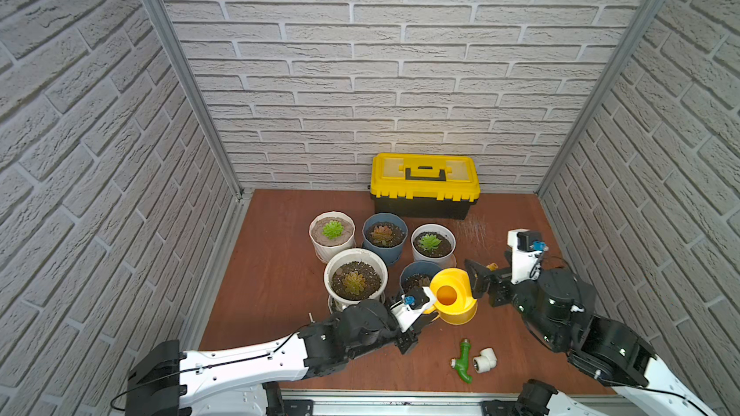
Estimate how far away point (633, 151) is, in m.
0.826
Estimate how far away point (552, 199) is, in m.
1.215
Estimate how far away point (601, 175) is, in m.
0.950
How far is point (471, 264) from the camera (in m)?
0.602
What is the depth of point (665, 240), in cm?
74.0
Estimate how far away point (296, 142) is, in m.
1.098
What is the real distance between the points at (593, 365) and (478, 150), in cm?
83.0
